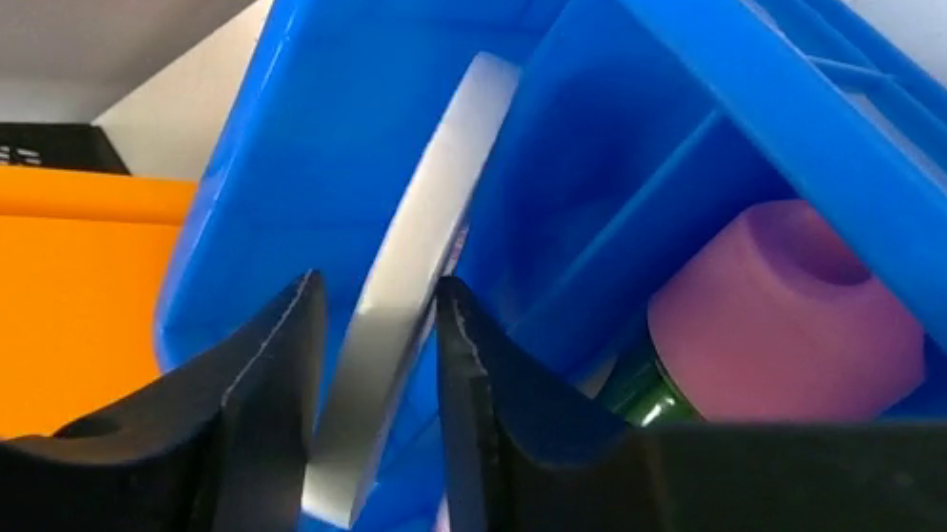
<question>sideways move needed to align with the pink cap near (784,306)?</question>
<answer>Right 6.7cm</answer>
